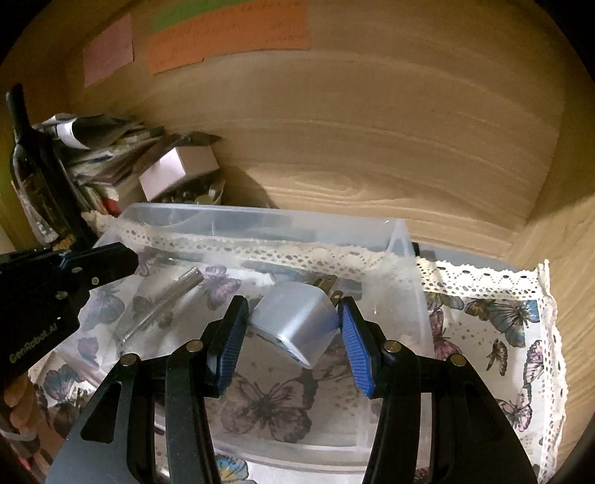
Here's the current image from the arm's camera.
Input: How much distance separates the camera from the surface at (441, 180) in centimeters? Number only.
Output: 21.1
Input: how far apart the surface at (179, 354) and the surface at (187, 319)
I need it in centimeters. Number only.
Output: 12.8
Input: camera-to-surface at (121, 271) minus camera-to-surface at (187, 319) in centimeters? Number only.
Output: -6.8
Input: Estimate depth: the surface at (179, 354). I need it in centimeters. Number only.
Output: 6.9
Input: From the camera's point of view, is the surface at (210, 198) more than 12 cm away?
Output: Yes.
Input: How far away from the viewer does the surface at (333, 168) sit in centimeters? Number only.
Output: 24.3
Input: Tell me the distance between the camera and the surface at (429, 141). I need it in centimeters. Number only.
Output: 18.8
